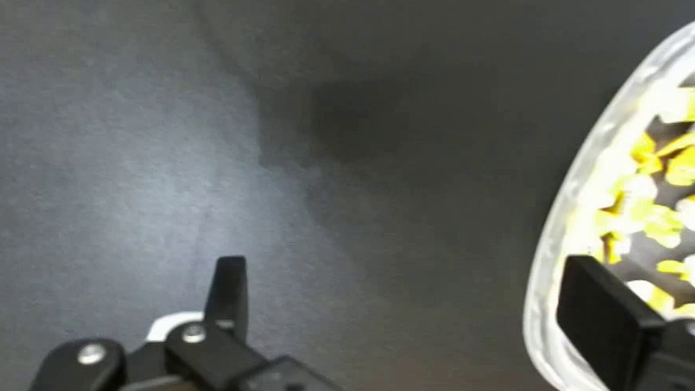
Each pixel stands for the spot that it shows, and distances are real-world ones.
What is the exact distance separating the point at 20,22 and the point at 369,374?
23.5cm

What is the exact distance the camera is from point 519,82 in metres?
0.276

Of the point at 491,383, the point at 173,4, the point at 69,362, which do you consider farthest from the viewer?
the point at 491,383

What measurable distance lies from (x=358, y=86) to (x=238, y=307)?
162mm

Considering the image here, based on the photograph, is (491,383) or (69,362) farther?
(491,383)

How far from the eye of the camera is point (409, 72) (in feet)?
0.890

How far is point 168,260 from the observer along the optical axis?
27.7 centimetres

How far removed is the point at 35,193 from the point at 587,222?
0.248m

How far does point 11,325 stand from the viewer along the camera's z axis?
0.276 metres

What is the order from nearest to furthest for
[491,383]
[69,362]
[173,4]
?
[69,362]
[173,4]
[491,383]

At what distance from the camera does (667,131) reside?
10.56 inches

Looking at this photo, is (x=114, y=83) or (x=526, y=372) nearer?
(x=114, y=83)

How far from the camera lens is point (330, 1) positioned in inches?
10.35

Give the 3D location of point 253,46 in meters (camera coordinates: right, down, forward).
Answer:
(-0.043, -0.067, 0.263)

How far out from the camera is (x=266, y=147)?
27.1 cm

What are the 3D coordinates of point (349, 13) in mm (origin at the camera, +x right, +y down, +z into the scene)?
(0, -81, 264)

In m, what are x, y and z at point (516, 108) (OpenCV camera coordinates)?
(0.077, -0.040, 0.279)

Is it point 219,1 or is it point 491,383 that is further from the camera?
point 491,383

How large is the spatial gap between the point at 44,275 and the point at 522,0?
258 mm

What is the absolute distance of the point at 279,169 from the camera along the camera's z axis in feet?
0.898

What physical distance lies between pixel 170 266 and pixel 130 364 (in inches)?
6.90

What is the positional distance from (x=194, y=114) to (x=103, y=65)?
4.6cm

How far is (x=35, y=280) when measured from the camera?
0.895 feet
